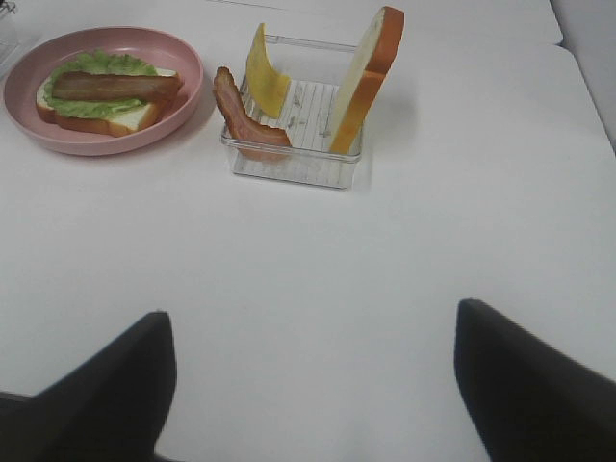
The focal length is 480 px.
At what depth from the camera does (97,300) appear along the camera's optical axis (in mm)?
384

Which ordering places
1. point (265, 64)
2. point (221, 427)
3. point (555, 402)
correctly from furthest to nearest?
point (265, 64) → point (221, 427) → point (555, 402)

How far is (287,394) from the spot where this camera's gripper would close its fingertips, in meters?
0.244

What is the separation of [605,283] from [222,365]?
33.0cm

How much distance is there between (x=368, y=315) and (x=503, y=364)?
11.70 inches

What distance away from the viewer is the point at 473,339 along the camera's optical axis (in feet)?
0.356

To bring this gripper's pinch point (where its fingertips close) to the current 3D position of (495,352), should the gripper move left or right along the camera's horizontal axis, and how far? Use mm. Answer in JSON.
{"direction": "right", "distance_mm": 38}

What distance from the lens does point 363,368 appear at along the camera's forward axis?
0.359m

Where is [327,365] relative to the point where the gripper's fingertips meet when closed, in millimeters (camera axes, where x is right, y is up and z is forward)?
(14, -81, 239)

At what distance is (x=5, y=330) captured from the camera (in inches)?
14.35

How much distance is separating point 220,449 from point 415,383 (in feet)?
0.470

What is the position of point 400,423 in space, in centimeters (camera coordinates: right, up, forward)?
(6.4, -14.6, 33.6)

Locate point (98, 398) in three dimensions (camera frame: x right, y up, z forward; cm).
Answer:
(-3.5, -3.0, 8.0)

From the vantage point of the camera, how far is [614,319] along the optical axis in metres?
0.398

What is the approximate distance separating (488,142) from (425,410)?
30.8 cm

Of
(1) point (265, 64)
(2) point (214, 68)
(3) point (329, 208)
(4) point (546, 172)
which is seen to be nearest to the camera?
(3) point (329, 208)

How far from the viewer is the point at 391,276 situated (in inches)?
16.25

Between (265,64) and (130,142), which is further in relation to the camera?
(265,64)

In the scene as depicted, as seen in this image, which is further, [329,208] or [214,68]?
[214,68]

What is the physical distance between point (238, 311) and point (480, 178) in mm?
281

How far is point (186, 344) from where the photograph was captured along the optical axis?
1.195 feet

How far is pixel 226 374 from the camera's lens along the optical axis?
35.1 centimetres

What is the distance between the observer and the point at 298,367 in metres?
0.357

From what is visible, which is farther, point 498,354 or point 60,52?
point 60,52

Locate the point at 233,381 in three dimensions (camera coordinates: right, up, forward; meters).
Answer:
(-0.054, -0.121, 0.348)

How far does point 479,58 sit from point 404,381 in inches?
18.05

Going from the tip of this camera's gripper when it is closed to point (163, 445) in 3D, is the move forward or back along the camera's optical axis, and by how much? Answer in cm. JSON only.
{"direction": "forward", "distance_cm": 19.9}
